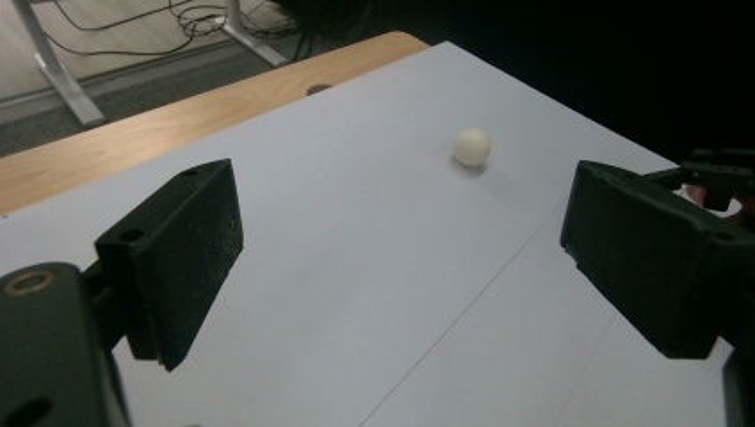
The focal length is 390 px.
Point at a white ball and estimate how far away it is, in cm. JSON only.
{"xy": [472, 145], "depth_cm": 40.1}
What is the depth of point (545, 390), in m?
0.272
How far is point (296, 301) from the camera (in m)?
0.286
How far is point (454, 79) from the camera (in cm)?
55.8
